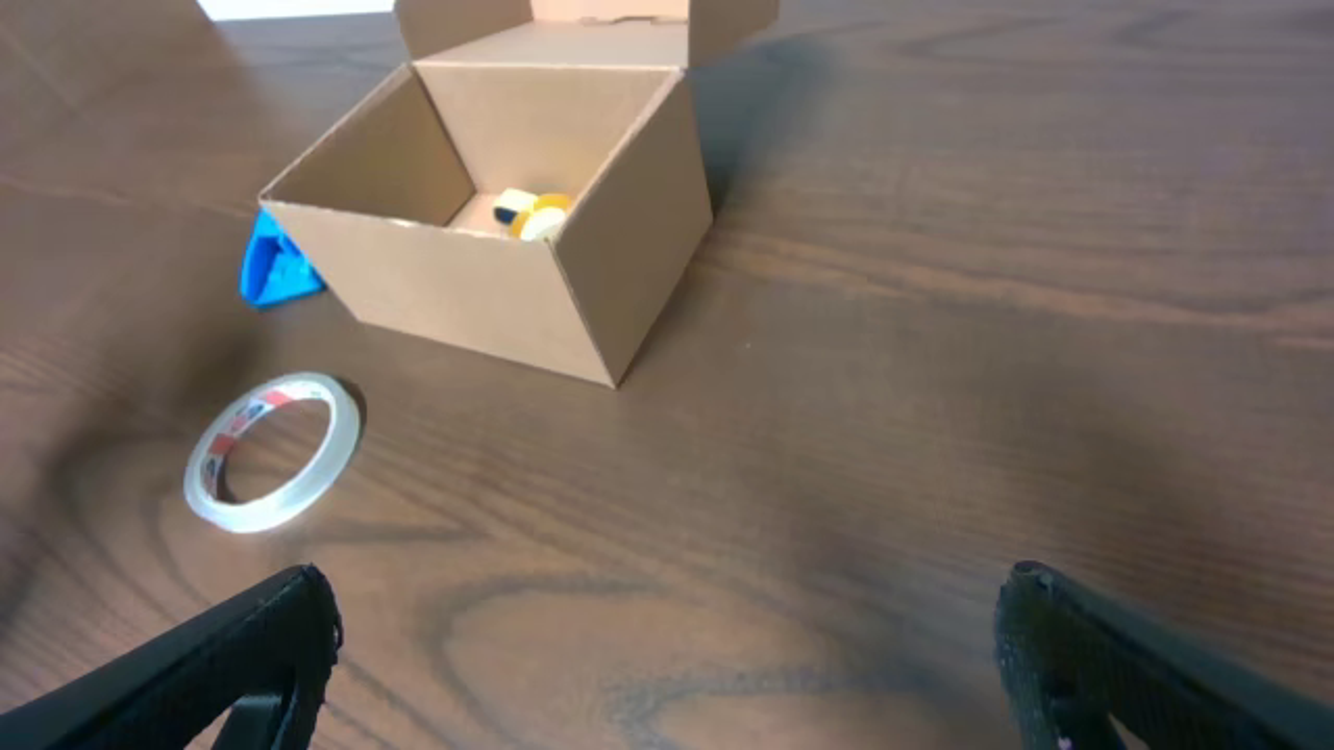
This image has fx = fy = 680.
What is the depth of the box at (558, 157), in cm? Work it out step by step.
Physical size: about 21.1 cm
Endpoints: (358, 105), (707, 197)
Size in pixels = sqrt((707 - 358)^2 + (197 - 105)^2) = 361 px
Distance from the camera = focal length * physical size / size in pixels = 680 * 21.1 / 361 = 39.7 cm
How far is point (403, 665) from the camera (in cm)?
28.1
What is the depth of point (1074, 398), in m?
0.290
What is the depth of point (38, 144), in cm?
74.4
